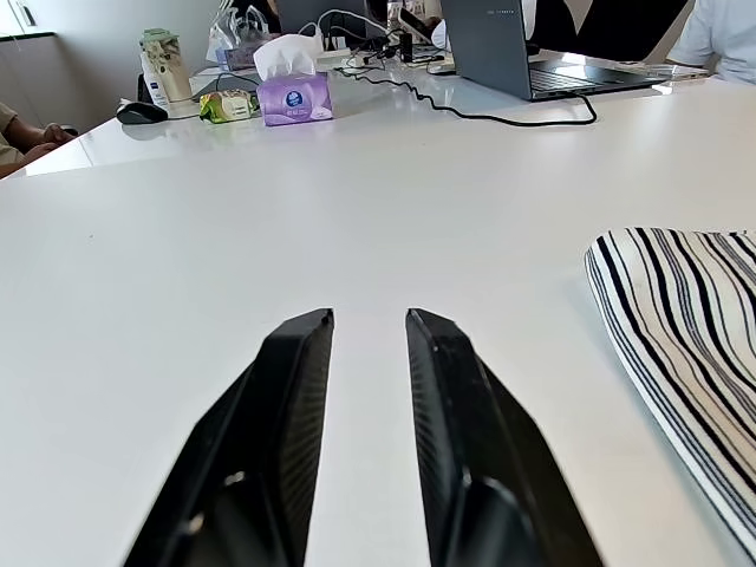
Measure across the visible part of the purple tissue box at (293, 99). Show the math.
Physical span ≈ 11.5 cm
Endpoints: (260, 103), (328, 95)
Apparent span = √((328 − 260)² + (103 − 95)²) = 68 px
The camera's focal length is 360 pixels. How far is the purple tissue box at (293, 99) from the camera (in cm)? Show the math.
Depth = focal length × physical span ÷ apparent span = 360 × 11.5 ÷ 68 = 60.9 cm
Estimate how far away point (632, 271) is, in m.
0.202
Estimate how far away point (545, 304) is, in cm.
20.9
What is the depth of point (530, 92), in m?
0.557
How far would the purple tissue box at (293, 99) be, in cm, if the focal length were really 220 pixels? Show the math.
Depth = focal length × physical span ÷ apparent span = 220 × 11.5 ÷ 68 = 37.2 cm
